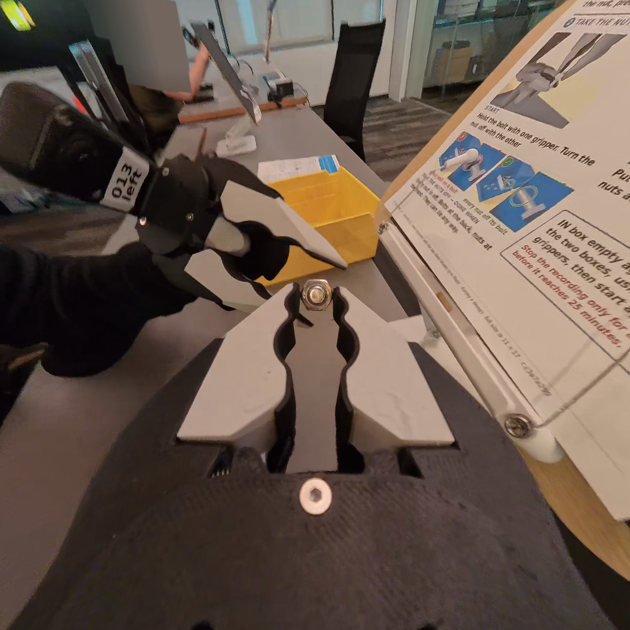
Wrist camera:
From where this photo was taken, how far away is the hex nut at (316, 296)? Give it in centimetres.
14.3
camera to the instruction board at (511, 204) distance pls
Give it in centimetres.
18.6
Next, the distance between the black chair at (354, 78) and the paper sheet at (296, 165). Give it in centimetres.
79.8
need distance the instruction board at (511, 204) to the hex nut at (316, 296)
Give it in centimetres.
15.9
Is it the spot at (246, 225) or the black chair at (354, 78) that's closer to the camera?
spot at (246, 225)
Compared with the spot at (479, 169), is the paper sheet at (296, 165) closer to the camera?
no
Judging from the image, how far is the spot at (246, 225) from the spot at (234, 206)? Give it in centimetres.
1.5
